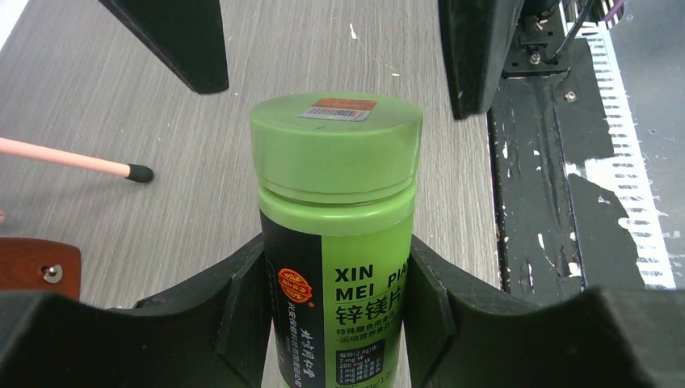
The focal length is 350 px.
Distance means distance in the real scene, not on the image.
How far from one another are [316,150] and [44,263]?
390 mm

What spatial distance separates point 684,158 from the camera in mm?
317

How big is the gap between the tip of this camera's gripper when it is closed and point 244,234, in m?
0.232

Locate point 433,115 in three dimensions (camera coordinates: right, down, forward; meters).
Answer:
(0.098, -0.085, 0.376)

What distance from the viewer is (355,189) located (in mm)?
86

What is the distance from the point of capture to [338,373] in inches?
4.51

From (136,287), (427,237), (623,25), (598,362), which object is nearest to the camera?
(598,362)

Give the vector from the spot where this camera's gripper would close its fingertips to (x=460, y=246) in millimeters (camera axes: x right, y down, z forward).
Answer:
(111, 29, 171)

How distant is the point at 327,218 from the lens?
0.089 metres

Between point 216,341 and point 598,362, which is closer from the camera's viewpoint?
point 598,362

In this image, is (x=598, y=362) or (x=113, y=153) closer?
(x=598, y=362)

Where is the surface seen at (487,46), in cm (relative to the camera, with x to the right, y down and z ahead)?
(2.7, -2.7, 6.4)

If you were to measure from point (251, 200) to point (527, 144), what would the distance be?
11.33 inches

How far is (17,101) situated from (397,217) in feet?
2.080

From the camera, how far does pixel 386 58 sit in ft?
1.364

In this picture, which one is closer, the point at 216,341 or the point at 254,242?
the point at 216,341

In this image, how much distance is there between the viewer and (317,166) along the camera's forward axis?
0.084 m

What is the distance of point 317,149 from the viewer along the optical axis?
0.082 metres

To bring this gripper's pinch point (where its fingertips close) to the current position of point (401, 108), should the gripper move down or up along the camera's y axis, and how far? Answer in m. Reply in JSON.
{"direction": "up", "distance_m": 0.043}

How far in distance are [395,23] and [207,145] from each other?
27.5 centimetres

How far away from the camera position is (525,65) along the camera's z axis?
14.73 inches

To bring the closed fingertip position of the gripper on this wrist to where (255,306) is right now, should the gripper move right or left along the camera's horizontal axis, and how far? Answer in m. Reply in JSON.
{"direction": "left", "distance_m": 0.024}

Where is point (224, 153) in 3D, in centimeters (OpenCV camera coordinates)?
(-13.6, -4.8, 40.0)

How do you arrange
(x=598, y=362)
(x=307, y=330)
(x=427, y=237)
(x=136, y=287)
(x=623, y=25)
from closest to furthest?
(x=598, y=362) < (x=307, y=330) < (x=427, y=237) < (x=136, y=287) < (x=623, y=25)

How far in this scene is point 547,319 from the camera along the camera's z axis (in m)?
0.043

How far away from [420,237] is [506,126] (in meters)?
0.148

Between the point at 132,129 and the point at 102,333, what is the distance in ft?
1.533
